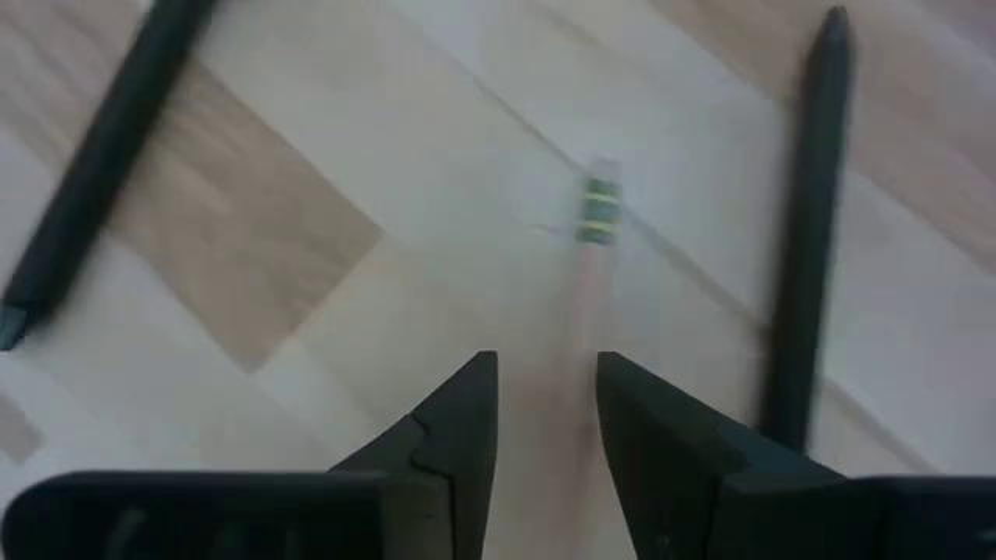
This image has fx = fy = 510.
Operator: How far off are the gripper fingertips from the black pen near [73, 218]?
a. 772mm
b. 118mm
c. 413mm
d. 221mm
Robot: b
